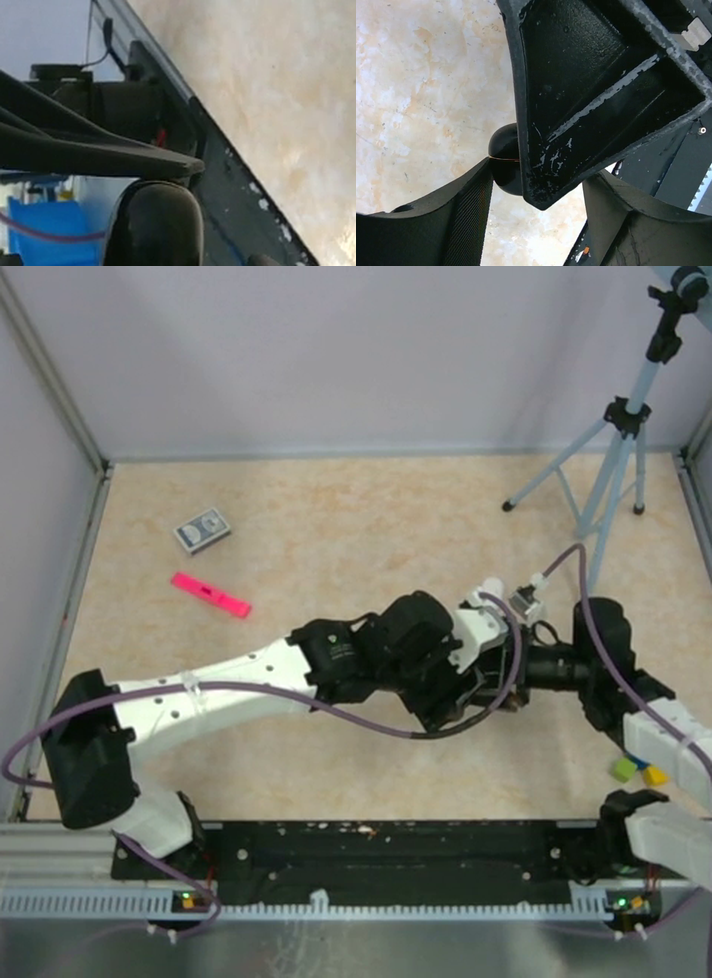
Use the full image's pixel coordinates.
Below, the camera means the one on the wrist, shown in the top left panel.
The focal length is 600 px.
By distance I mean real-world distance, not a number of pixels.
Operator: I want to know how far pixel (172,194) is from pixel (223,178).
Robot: 34.1 cm.
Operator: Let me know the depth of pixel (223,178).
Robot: 46.8 cm.
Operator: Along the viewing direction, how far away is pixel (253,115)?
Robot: 41.9 cm.
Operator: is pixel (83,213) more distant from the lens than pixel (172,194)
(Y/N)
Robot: Y.
